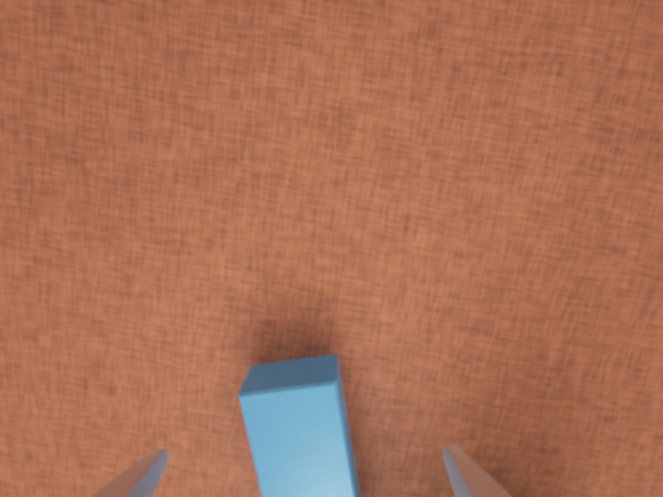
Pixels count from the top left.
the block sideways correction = Left 0.7 centimeters
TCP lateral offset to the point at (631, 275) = Right 16.0 centimeters
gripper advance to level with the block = 4.8 centimeters
